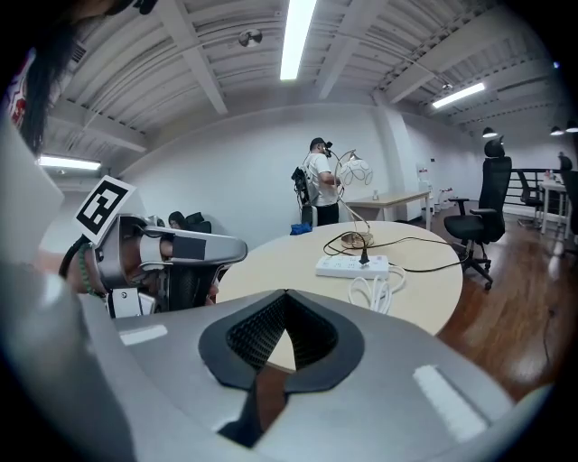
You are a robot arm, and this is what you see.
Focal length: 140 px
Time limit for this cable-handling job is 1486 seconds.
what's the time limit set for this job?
The time limit is 1486 seconds.
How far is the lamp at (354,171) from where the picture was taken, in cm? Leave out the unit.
43.5
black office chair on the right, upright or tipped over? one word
Upright
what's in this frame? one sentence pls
A wide-angle gripper view of an office with a round pale table holding a white power strip and cables, a man in a cap standing behind it, and a black office chair to the right.
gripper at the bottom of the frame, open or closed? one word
Open
